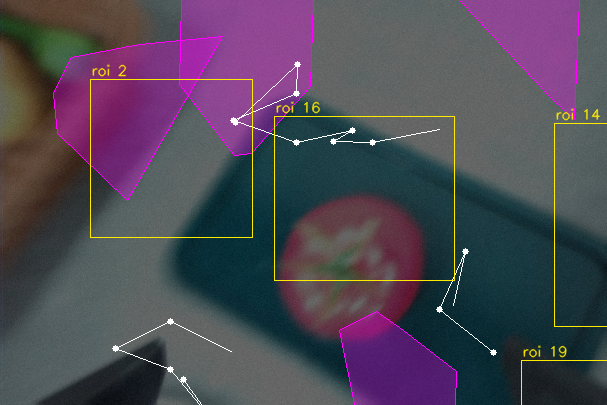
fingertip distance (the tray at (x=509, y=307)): 7.7 inches
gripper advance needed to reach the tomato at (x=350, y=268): 4.3 inches
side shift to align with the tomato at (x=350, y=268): 0.3 inches right
